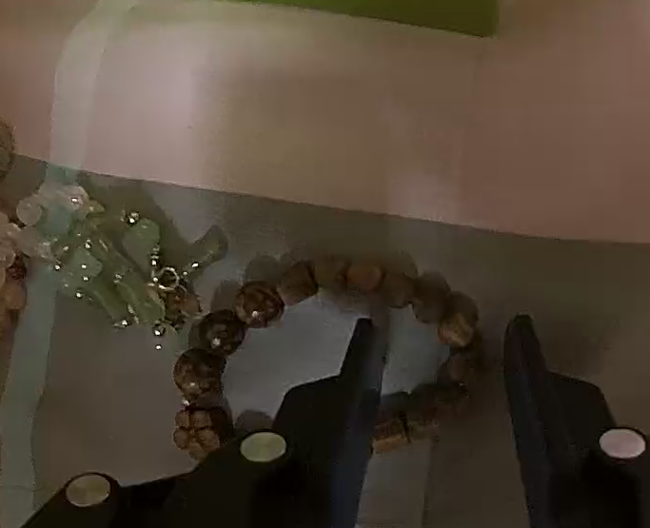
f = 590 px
<question>What's the range from the camera to the point at <466, 459>?</question>
<answer>128 millimeters</answer>
<question>Find the distance between the point at <2, 420> and the camera.</question>
<answer>158 millimeters</answer>
<question>What distance separates the point at <316, 43> from the camera?</question>
<answer>144 millimeters</answer>
<question>Range to the point at <253, 204>?</question>
<answer>144 millimeters</answer>
<question>Report the depth value at the point at <537, 188>.</question>
<answer>129 millimeters</answer>
<question>i need the depth for the point at <370, 312></question>
<answer>135 millimeters</answer>
